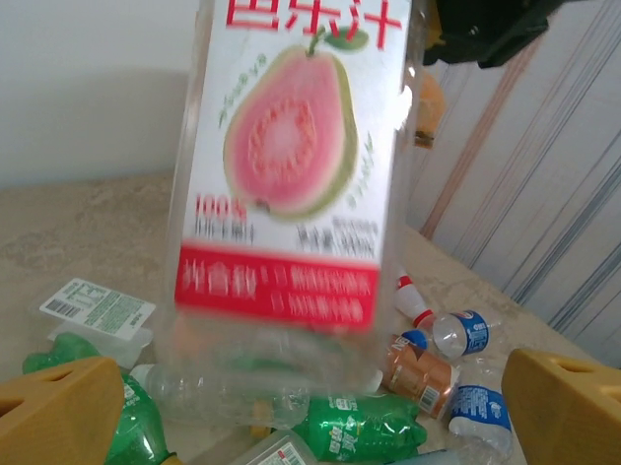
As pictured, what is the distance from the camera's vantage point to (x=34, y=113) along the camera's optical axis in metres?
0.533

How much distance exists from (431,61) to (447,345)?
411 mm

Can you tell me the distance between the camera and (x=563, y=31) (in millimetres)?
611

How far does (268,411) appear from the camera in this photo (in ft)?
0.985

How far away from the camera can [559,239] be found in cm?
66.8

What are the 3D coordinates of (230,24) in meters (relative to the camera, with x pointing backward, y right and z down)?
(-0.097, -0.021, -0.054)

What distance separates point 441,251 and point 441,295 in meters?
0.144

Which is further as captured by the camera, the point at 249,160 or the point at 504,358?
the point at 504,358

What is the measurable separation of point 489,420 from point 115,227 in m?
0.527

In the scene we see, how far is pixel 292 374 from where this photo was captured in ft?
0.346

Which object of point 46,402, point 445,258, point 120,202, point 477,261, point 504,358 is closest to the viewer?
point 46,402

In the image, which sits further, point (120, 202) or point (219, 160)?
point (120, 202)

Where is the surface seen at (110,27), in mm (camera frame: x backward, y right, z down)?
(-533, -283, -291)

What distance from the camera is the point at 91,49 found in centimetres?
53.3

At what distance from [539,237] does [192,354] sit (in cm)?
73.5

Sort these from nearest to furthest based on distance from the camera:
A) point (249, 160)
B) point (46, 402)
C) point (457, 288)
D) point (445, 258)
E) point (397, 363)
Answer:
1. point (46, 402)
2. point (249, 160)
3. point (397, 363)
4. point (457, 288)
5. point (445, 258)

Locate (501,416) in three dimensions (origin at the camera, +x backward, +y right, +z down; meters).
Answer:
(-0.402, 0.200, 0.192)

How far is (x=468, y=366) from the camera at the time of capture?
1.677 ft

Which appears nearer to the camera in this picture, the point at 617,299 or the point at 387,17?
the point at 387,17

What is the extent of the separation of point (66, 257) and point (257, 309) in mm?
472

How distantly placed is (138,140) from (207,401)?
0.486 metres

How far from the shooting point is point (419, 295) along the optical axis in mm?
558

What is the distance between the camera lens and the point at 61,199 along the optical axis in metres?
0.558
